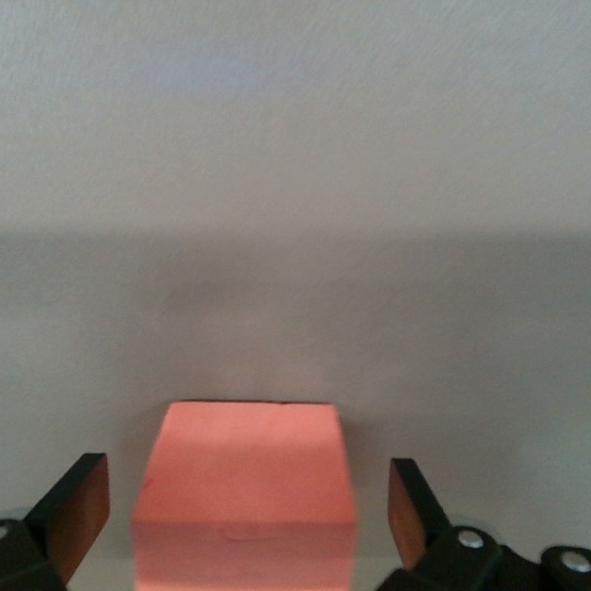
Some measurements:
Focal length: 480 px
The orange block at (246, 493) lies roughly 2.3 cm from the fingertips.
